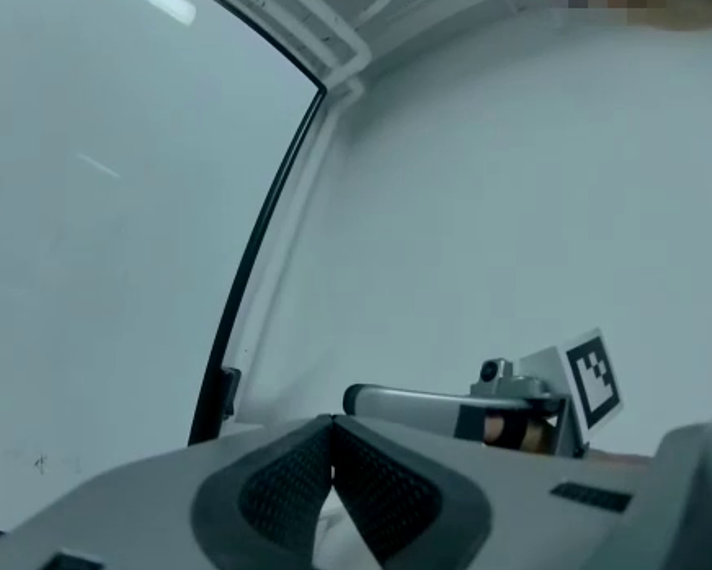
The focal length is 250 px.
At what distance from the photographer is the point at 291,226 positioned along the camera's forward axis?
1.402 meters

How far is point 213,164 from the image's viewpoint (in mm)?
275

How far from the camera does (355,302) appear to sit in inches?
47.79

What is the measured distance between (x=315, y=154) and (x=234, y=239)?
1.364 meters

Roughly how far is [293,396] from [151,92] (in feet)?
4.458

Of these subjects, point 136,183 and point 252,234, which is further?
point 252,234

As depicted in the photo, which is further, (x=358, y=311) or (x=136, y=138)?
(x=358, y=311)

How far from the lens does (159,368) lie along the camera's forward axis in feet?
0.745

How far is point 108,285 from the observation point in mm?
189

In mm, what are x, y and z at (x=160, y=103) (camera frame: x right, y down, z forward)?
(-239, -235, 214)

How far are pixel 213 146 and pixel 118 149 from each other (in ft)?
0.395

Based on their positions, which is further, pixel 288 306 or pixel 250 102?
pixel 288 306

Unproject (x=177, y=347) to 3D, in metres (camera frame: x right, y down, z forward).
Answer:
(-0.212, 0.074, 0.245)

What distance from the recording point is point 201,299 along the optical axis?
0.269 m

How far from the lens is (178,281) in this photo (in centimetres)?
24.9

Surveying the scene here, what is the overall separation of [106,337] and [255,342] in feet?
3.834

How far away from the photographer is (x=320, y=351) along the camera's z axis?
48.75 inches
